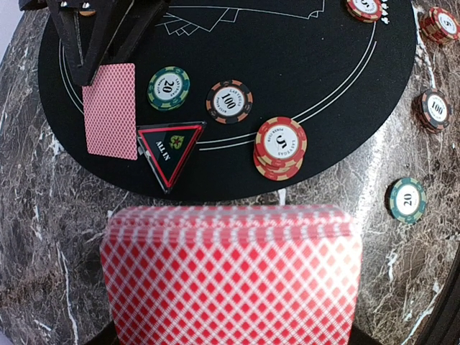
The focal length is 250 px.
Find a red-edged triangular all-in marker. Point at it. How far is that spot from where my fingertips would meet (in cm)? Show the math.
Where the fingertips would meet: at (229, 303), depth ≈ 9.2 cm
Red-edged triangular all-in marker: at (167, 144), depth ≈ 21.1 cm
Forward = object depth - fingertip depth = 21.1 - 9.2 = 11.9 cm
Right of the fingertips ≈ -5.2 cm
Down from the fingertips ≈ -8.0 cm
Straight-line distance = √(forward² + right² + down²) = √(11.9² + (-5.2)² + (-8.0)²) = 15.3 cm
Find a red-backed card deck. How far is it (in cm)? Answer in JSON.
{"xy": [264, 274], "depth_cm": 5.0}
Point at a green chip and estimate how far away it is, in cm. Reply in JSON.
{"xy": [407, 197], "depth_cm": 17.5}
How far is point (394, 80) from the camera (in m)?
0.183
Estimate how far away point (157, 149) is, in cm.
21.2
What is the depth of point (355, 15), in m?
0.185
